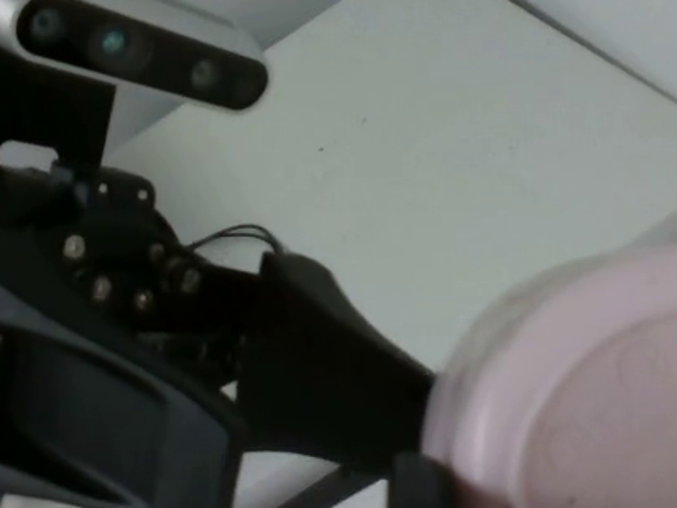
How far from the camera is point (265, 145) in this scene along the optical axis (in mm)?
1037

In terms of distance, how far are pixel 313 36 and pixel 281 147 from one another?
0.665 ft

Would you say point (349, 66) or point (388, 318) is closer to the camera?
point (388, 318)

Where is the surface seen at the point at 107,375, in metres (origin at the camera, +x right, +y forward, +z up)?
(-0.039, 0.166, -0.020)

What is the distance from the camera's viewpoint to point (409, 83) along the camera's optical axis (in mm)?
1006

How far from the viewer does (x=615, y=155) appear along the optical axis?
0.810 metres

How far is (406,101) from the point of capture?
98.6 centimetres

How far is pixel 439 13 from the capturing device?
3.514ft

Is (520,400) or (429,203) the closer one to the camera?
(520,400)

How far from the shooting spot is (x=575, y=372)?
4.41 inches

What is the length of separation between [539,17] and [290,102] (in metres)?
0.273

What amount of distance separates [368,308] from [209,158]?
1.110ft

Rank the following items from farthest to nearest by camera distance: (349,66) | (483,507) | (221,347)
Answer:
(349,66), (221,347), (483,507)

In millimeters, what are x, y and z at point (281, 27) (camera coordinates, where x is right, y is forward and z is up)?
(-64, 1131, 257)

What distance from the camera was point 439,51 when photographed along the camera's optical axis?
3.344 feet

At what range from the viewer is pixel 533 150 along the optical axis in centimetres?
85.8

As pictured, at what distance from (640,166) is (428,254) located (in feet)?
0.587

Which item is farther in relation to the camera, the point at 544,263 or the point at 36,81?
the point at 544,263

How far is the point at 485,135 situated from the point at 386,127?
112mm

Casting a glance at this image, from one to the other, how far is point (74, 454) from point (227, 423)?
33mm

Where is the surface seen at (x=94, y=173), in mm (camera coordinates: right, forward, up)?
(-62, 252, 20)

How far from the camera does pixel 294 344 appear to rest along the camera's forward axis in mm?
226

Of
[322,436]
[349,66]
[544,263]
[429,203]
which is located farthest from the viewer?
[349,66]
